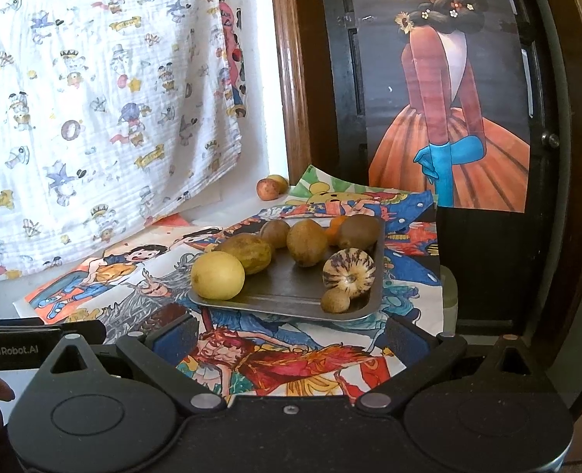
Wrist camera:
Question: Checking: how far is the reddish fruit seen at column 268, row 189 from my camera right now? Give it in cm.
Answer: 76.1 cm

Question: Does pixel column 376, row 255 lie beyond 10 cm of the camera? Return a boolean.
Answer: true

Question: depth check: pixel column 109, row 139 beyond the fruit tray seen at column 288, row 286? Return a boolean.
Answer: true

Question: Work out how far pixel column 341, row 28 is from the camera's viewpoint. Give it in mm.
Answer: 815 mm

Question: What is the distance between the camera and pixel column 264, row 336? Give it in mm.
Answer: 248 mm

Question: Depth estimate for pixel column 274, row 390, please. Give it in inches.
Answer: 7.2 in

